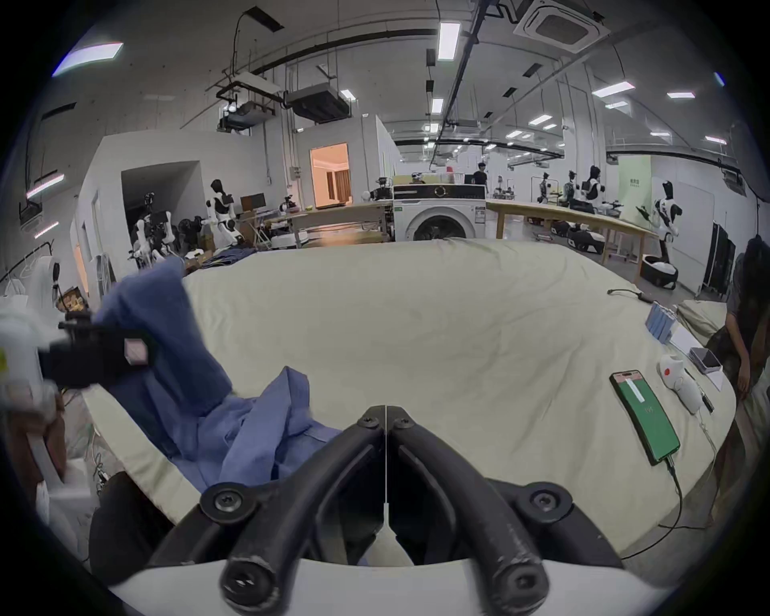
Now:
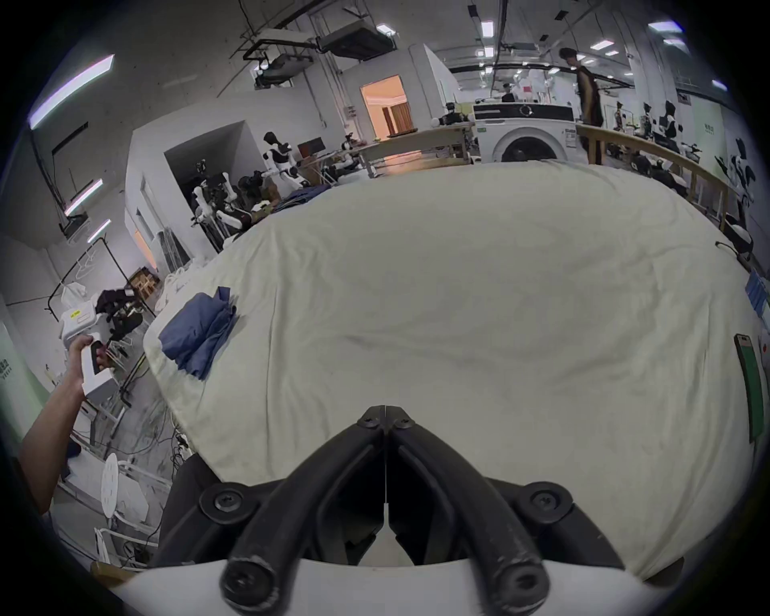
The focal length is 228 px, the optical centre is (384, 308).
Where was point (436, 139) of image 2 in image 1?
[358, 214]
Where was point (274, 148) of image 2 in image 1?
[218, 197]
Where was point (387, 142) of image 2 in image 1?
[315, 213]
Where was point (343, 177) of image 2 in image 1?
[276, 238]
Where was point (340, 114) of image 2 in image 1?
[286, 174]
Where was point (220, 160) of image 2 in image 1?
[167, 197]
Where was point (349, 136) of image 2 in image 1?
[288, 198]
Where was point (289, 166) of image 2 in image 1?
[228, 218]
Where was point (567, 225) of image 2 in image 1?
[427, 304]
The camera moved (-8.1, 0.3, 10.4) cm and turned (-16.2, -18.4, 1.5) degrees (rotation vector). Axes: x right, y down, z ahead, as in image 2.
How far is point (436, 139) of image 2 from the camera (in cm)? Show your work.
In image 1: (358, 214)
Lens distortion: too large to triangulate
Estimated depth ≈ 118.2 cm
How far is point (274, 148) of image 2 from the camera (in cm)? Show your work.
In image 1: (218, 197)
Lens distortion: too large to triangulate
Estimated depth ≈ 281.4 cm
